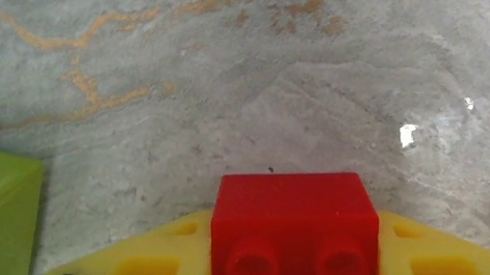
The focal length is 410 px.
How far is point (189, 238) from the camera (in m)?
0.075
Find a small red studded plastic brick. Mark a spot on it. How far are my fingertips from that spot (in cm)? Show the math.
Where the fingertips would meet: pixel (293, 235), depth ≈ 9.3 cm
Small red studded plastic brick: pixel (293, 232), depth ≈ 7.1 cm
Ahead = object depth − fingertip depth = 7.1 − 9.3 = -2.2 cm
Right of the fingertips ≈ 0.0 cm
Down from the fingertips ≈ -0.9 cm
Total distance = √(ahead² + right² + down²) = √((-2.2)² + 0.0² + (-0.9)²) = 2.4 cm
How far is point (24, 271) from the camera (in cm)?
8.9
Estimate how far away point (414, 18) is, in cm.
8.8
